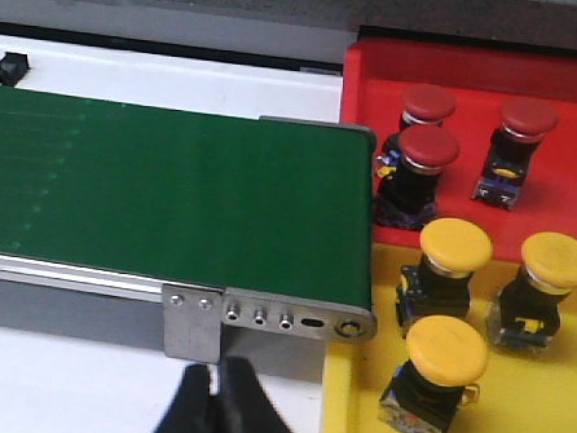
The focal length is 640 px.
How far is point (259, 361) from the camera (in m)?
0.39
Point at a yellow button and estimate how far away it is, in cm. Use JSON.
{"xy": [445, 349], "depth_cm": 30.5}
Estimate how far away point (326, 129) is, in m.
0.43
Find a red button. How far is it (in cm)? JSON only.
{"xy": [428, 145], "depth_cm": 40.5}
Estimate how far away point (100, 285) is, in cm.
34.8
